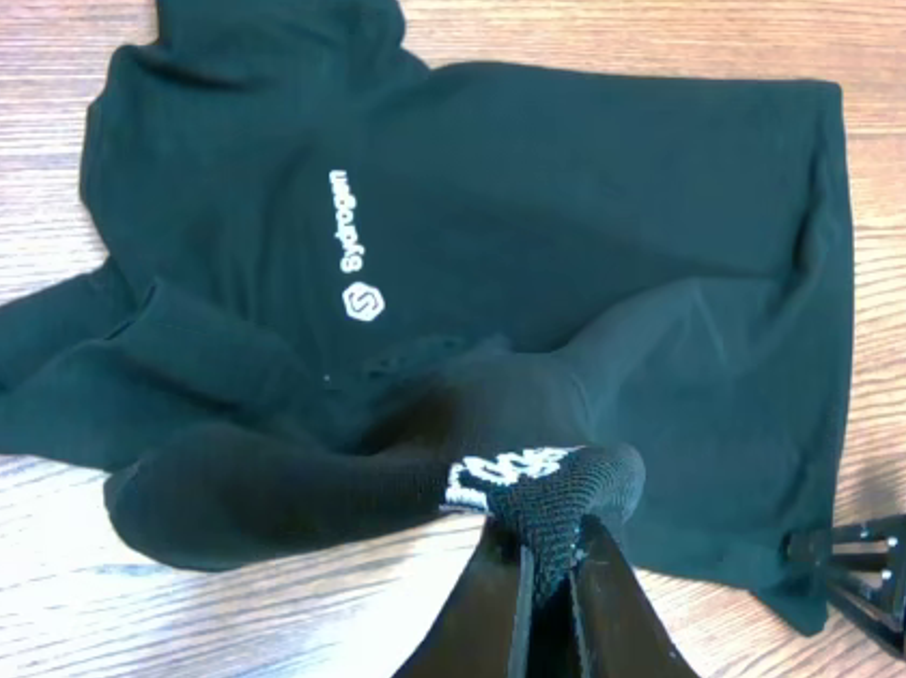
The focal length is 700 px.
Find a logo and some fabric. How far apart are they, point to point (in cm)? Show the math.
Logo: at (362, 298), depth ≈ 41.6 cm
Fabric: at (468, 261), depth ≈ 44.9 cm
Difference across the image ≈ 6.3 cm
Depth difference = 44.9 - 41.6 = 3.3 cm
Total distance = sqrt(difference across the image^2 + depth difference^2) = sqrt(6.3^2 + 3.3^2) = 7.1 cm
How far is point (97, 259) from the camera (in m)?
0.368
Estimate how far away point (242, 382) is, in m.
0.368
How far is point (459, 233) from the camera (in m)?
0.451
